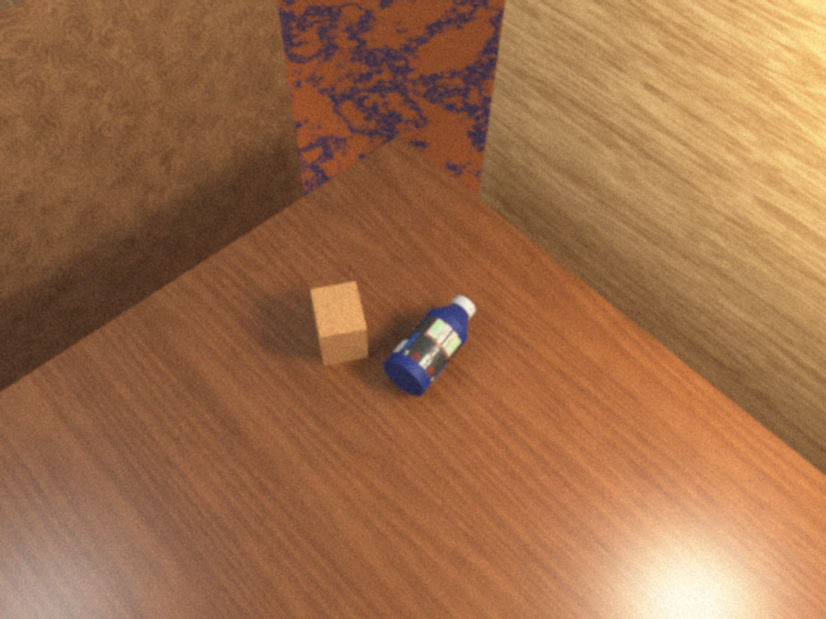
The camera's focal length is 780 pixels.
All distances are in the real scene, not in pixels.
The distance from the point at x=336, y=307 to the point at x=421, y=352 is 11.3 centimetres.
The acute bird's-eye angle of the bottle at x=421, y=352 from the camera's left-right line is 54 deg.
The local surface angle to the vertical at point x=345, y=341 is 0 deg.
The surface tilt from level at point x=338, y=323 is 0 deg.
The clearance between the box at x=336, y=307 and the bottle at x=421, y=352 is 3.1 centimetres.
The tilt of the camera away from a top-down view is 33 deg.
